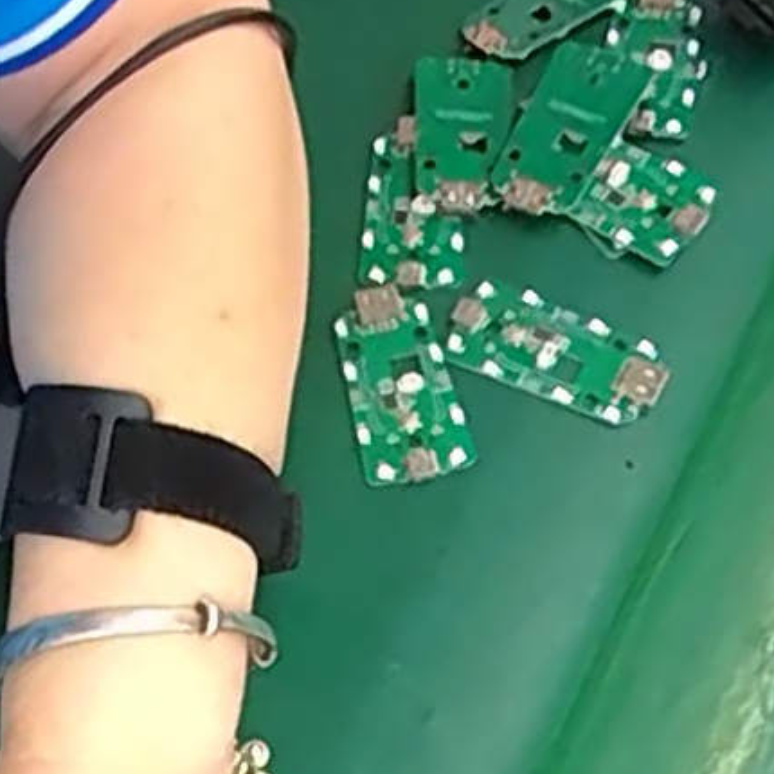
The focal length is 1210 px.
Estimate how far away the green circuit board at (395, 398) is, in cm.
36.5
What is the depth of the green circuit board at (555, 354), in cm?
36.3
